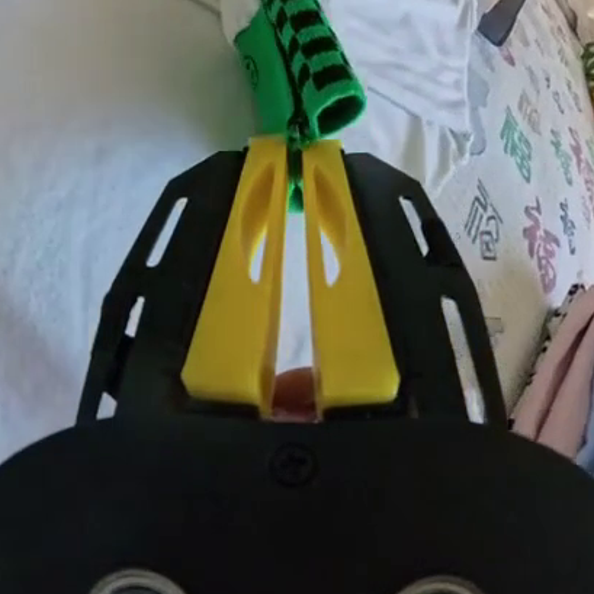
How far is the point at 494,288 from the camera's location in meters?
0.444

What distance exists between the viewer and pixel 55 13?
15.2 cm

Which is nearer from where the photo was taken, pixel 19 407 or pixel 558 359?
pixel 19 407

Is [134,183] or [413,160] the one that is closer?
[134,183]

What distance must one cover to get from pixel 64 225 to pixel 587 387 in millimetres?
514

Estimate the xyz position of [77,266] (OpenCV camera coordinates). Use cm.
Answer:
(-9.9, -0.8, 17.2)

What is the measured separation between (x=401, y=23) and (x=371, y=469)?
1.399 ft

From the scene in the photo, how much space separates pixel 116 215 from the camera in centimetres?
18.3

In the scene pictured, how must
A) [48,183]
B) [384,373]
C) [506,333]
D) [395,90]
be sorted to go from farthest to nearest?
[506,333] → [395,90] → [48,183] → [384,373]

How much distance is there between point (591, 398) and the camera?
402mm

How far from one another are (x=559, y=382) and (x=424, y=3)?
0.467 m

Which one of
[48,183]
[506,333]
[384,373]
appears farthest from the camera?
[506,333]

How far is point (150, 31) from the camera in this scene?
188mm

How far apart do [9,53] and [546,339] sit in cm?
62.7

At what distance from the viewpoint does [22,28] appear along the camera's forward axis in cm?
14.3

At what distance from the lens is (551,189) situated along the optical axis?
0.622m

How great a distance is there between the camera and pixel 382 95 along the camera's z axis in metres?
0.320

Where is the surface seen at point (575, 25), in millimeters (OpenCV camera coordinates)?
(1376, -1163, 1370)

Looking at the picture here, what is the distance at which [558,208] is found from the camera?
0.626 metres

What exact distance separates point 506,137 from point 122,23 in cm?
55.3

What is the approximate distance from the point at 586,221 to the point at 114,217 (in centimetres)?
91.5

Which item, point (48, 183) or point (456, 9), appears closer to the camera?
point (48, 183)

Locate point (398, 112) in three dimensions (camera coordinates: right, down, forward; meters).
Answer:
(0.095, -0.163, 0.337)
